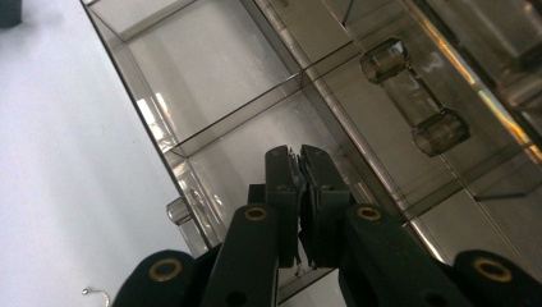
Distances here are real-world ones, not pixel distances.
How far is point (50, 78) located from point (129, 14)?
0.052 meters

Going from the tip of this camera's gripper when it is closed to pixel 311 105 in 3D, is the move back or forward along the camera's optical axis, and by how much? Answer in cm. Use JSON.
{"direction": "forward", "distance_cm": 1.9}

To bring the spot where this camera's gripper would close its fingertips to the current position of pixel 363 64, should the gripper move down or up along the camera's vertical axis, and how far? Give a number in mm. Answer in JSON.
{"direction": "up", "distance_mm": 34}

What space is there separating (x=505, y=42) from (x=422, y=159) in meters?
0.088

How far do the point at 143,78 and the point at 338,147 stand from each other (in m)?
0.101

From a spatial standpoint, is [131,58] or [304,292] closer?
[304,292]

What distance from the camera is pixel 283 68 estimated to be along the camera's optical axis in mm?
137

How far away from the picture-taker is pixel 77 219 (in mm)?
127

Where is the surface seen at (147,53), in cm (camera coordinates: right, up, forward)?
(-6.3, 5.2, 14.1)

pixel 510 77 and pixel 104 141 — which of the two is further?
pixel 104 141

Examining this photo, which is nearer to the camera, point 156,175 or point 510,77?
point 510,77

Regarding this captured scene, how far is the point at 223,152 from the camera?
12.9 centimetres

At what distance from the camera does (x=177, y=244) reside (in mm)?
122

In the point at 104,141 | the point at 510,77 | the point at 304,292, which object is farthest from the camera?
the point at 104,141

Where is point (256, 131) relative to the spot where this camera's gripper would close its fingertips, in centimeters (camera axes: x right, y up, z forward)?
(-1.5, 1.9, 1.8)

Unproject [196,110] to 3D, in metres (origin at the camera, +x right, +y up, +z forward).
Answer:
(-0.036, 0.021, 0.134)

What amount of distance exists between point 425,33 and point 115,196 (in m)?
0.134

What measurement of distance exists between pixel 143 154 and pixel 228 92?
0.050 metres

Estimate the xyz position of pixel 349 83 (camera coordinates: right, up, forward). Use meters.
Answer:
(0.038, 0.033, 0.131)

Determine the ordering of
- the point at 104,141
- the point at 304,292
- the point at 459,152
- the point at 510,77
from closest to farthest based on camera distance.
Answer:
the point at 510,77
the point at 459,152
the point at 304,292
the point at 104,141

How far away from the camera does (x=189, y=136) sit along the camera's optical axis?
0.434 feet

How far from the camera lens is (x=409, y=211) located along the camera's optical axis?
4.68 inches

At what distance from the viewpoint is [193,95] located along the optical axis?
0.446ft

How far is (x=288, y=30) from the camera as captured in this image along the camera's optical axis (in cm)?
14.1

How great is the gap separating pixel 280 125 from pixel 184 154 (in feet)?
0.149

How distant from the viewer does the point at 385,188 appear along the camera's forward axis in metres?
0.121

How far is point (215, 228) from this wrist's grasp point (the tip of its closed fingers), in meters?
0.042
